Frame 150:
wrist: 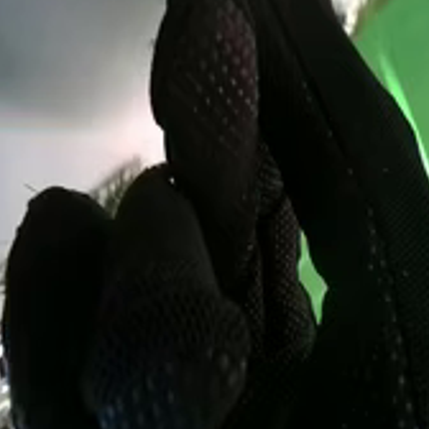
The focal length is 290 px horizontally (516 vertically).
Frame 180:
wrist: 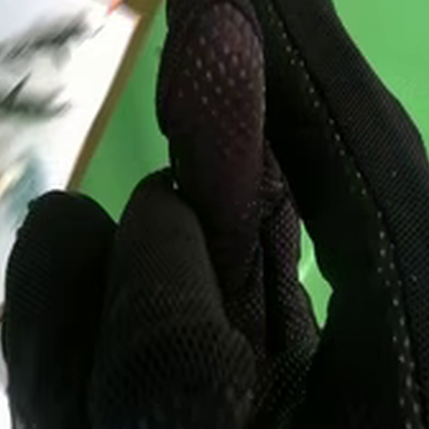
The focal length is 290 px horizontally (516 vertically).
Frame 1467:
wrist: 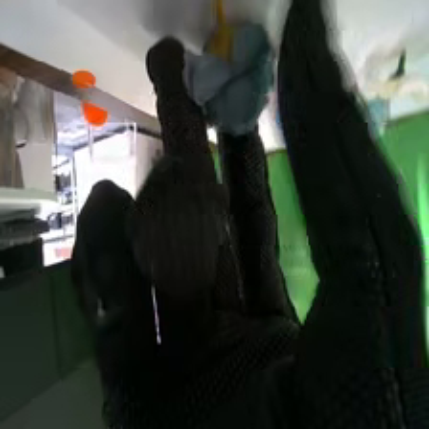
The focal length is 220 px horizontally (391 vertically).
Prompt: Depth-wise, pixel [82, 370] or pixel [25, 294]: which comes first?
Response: pixel [25, 294]

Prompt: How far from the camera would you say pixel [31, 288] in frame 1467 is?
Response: 47.7 cm

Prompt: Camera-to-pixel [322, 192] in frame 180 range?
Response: 6.7 cm

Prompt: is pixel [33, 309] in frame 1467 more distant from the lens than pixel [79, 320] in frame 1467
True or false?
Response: false

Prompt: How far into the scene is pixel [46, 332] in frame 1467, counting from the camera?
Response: 48.9 cm

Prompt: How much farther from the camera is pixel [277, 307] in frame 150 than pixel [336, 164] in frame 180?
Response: 3.3 cm

